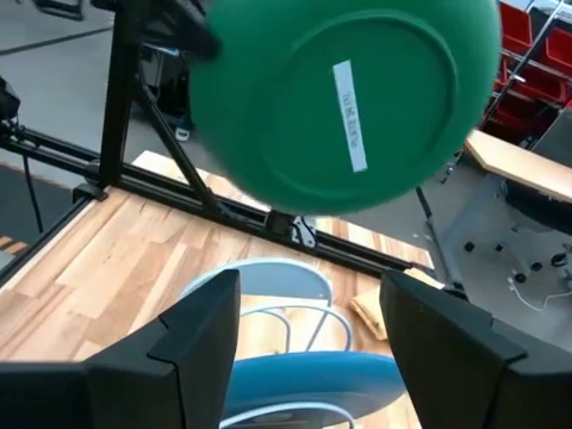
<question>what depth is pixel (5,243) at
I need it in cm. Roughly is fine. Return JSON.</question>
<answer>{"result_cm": 149}</answer>
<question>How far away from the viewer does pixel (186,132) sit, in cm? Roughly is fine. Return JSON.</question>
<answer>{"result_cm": 271}</answer>
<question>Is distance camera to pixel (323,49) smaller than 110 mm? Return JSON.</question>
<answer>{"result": false}</answer>
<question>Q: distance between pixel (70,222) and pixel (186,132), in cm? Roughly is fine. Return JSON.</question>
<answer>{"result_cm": 216}</answer>
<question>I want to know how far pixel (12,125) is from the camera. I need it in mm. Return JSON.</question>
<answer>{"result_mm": 755}</answer>
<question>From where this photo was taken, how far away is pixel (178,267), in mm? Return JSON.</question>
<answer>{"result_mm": 663}</answer>
